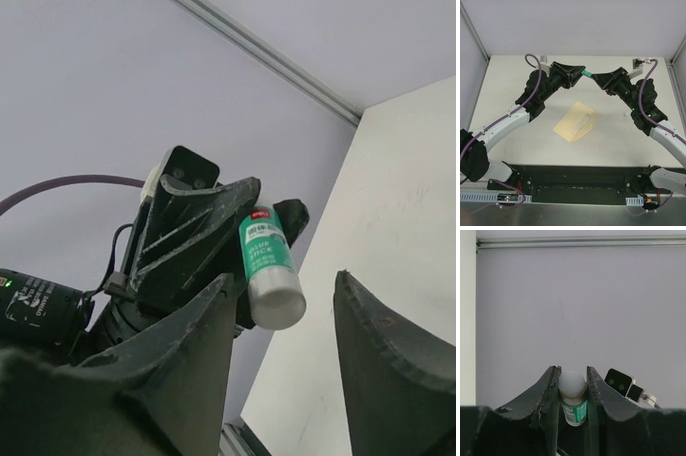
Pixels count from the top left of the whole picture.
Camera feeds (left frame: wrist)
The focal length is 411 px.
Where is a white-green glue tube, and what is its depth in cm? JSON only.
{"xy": [271, 266], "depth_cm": 15.1}
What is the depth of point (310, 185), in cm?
89.5
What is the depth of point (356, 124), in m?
0.929
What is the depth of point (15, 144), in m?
0.672
